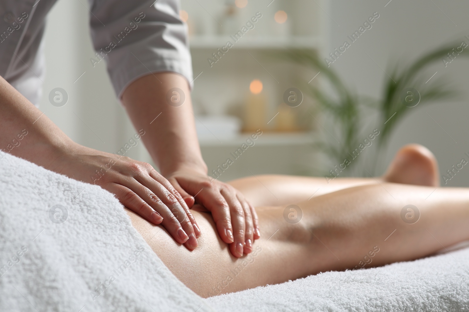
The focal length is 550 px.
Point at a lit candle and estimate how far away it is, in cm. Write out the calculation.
Location: (255, 107)
Edges: (253, 130), (257, 79)
Apparent size = sqrt((257 - 253)^2 + (130 - 79)^2) = 51 px
Actual size: about 15.0 cm
Depth = focal length * actual size / apparent size = 550 * 15.0 / 51 = 161.8 cm
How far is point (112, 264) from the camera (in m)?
0.50
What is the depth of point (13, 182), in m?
0.51
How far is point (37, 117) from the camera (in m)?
0.56
